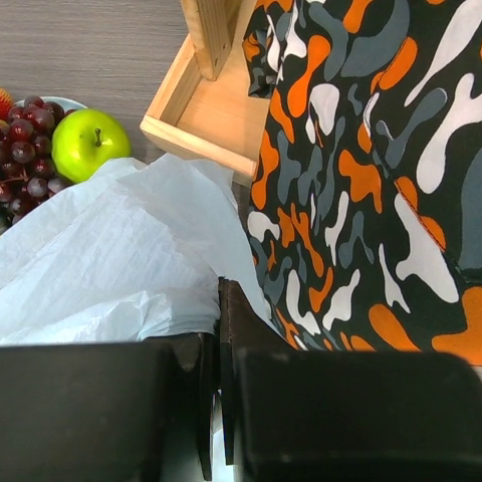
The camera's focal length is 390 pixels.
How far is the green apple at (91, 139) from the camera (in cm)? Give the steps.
True size ≈ 7.3 cm
Edge pixels: (54, 160), (120, 123)
Size in pixels = sqrt((120 - 54)^2 + (160 - 123)^2) = 76 px
Distance = focal length * true size / size in pixels = 390 * 7.3 / 76 = 37.5 cm
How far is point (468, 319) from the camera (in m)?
0.125
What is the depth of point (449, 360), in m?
0.035
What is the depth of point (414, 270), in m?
0.145
